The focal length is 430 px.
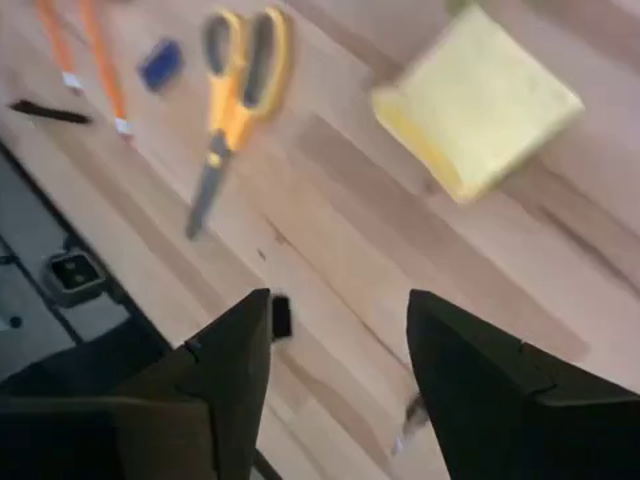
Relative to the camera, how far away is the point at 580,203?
228 mm

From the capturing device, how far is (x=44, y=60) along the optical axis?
430 mm

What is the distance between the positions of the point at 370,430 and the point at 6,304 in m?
2.565

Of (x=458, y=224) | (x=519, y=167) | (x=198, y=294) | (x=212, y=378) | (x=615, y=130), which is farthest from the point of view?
(x=198, y=294)

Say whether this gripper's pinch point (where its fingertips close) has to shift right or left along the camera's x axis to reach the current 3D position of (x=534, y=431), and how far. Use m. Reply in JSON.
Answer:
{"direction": "right", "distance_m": 0.023}

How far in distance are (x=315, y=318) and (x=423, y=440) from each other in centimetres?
11.4

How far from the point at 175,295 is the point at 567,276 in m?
0.317

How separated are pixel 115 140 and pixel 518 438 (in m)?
0.421

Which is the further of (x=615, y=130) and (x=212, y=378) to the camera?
(x=615, y=130)

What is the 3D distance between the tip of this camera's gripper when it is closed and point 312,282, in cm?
21.4

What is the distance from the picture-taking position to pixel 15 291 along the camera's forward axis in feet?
7.037

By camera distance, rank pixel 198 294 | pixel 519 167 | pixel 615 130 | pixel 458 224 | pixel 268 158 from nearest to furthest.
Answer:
pixel 615 130 < pixel 519 167 < pixel 458 224 < pixel 268 158 < pixel 198 294

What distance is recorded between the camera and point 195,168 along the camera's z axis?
14.06 inches

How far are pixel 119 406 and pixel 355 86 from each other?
10.50 inches

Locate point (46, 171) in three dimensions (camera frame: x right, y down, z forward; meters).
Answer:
(-0.308, -0.077, 0.474)

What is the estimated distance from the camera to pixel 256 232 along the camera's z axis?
33.9 centimetres

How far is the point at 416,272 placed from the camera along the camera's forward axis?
0.282 meters

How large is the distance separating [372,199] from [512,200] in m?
0.084

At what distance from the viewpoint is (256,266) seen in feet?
1.136

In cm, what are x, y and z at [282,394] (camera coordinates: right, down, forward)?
(-3.2, 12.9, 36.3)

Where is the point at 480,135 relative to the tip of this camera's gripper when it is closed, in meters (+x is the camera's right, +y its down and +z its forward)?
(0.078, -0.073, 0.121)

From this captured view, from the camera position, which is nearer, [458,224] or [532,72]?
[532,72]

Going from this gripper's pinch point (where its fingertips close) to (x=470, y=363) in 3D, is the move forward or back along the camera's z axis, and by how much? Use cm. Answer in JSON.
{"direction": "back", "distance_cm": 3.3}

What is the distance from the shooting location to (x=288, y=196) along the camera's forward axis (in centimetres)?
31.7

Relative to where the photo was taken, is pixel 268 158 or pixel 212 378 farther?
pixel 268 158

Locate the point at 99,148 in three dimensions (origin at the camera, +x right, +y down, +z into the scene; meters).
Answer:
(-0.217, -0.090, 0.416)

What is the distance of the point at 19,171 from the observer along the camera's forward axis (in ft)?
1.651
